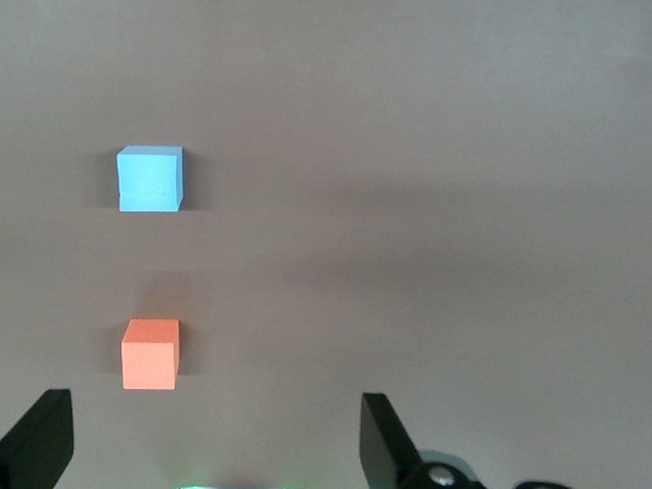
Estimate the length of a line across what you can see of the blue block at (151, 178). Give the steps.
Real span ≈ 6.4 cm
Edges: (118, 178), (181, 178)
Apparent span = 181 - 118 = 63 px
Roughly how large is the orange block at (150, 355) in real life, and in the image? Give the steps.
Real span ≈ 8.2 cm
Edges: (150, 319), (150, 389)
Apparent span = 389 - 319 = 70 px
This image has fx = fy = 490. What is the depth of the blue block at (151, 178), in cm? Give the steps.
Depth = focal length × real span / apparent span = 490 × 6.4 / 63 = 49.8 cm
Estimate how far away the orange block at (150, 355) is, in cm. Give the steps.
Depth = focal length × real span / apparent span = 490 × 8.2 / 70 = 57.4 cm
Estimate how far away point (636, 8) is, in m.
0.539
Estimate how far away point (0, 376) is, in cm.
62.8
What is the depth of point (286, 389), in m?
0.658
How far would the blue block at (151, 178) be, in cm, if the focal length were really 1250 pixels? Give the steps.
Depth = focal length × real span / apparent span = 1250 × 6.4 / 63 = 127.0 cm
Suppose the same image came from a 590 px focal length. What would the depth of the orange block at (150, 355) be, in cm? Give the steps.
Depth = focal length × real span / apparent span = 590 × 8.2 / 70 = 69.1 cm
